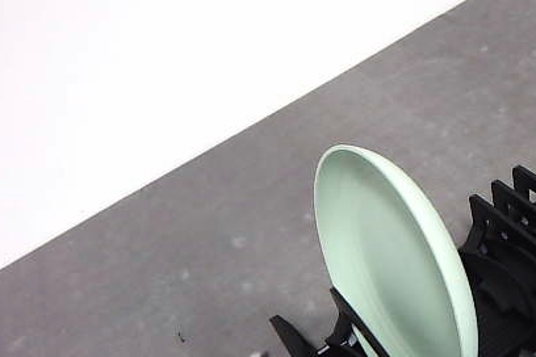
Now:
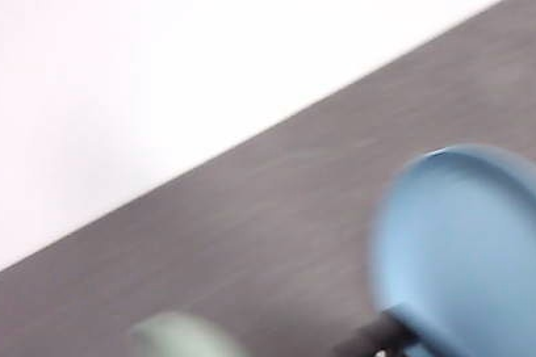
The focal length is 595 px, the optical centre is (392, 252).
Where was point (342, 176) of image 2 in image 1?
[463, 79]
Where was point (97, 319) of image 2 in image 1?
[256, 204]
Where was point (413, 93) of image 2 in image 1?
[529, 2]
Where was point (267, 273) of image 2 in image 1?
[399, 162]
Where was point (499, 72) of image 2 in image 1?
out of view
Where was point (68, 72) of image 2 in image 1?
out of view
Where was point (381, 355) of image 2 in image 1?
on the gripper
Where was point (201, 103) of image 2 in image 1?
[334, 19]
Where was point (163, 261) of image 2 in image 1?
[307, 158]
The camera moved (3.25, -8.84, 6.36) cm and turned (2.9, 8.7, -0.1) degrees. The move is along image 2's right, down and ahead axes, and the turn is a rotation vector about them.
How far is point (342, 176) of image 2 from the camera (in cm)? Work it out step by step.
Same point in image 1: (463, 79)
Lens distortion: small
With the camera's turn undone = (463, 79) rotated by (-2.9, -8.7, 0.1) degrees = (372, 112)
Disparity in y = 112 - 176 = -64 px
Pixels from centre = 112 - 252 = -140 px
Depth = (focal length × move down - pixels from centre × move ahead) / disparity = (595 × (-8.84) - (-140) × 6.36) / (-64) = (-5259.8 - (-890.4)) / (-64) = -4369.4 / (-64) = 68.3 cm
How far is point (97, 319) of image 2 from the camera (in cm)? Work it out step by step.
Same point in image 1: (256, 204)
Lens distortion: small
With the camera's turn undone = (256, 204) rotated by (-2.9, -8.7, 0.1) degrees = (157, 232)
Disparity in y = 232 - 319 = -87 px
Pixels from centre = 232 - 252 = -20 px
Depth = (focal length × move down - pixels from centre × move ahead) / disparity = (595 × (-8.84) - (-20) × 6.36) / (-87) = (-5259.8 - (-127.2)) / (-87) = -5132.6 / (-87) = 59.0 cm
